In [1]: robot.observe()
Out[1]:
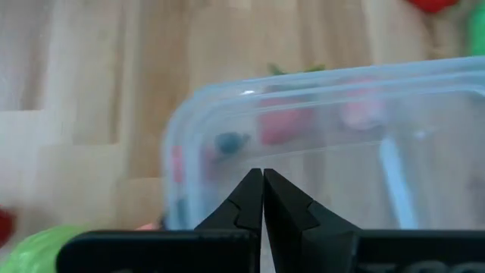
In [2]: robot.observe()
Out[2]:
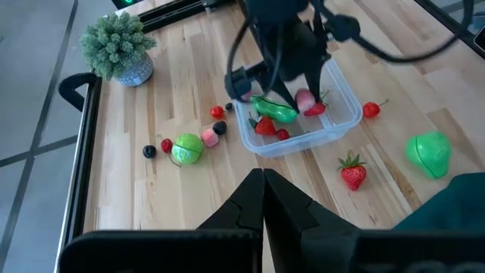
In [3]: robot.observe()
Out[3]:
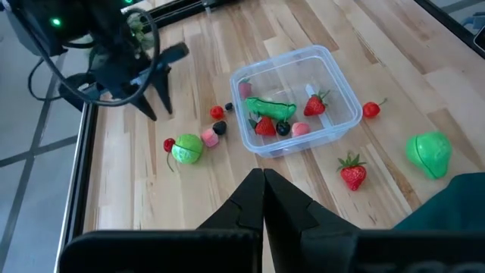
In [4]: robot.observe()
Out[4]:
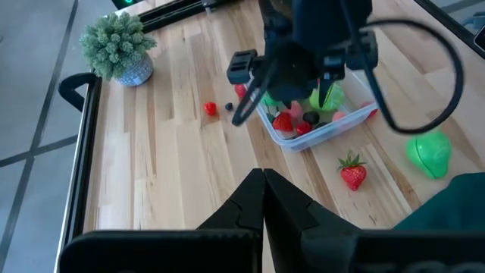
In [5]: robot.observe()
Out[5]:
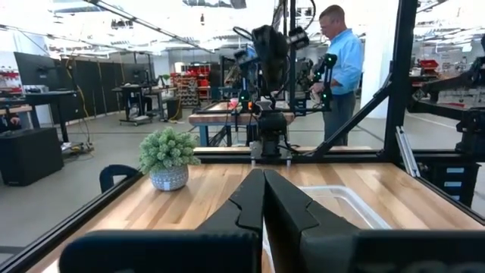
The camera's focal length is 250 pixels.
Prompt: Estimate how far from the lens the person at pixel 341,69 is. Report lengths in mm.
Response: 1737

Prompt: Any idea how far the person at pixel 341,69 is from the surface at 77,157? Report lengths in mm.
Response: 3864

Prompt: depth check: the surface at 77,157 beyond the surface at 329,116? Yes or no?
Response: yes

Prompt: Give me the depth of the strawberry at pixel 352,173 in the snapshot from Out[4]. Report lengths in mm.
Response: 330

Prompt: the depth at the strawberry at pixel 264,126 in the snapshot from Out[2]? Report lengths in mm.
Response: 415

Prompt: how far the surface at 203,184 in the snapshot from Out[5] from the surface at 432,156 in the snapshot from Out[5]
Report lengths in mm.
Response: 647

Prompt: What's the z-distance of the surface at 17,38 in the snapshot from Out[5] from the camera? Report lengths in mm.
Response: 4319

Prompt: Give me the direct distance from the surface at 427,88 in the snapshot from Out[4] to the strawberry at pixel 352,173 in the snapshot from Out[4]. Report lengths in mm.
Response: 210

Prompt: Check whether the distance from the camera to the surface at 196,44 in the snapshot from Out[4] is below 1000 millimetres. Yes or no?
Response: yes

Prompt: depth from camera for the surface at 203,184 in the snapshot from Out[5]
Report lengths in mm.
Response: 627

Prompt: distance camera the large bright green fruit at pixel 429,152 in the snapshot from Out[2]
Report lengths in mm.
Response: 301

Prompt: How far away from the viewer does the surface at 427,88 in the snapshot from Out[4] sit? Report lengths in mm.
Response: 395

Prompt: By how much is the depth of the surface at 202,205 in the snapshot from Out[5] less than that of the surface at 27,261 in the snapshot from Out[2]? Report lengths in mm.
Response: 920

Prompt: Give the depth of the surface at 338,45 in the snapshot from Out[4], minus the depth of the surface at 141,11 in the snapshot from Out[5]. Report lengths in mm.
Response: -4511

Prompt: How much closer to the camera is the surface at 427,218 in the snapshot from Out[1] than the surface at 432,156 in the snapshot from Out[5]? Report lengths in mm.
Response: 537

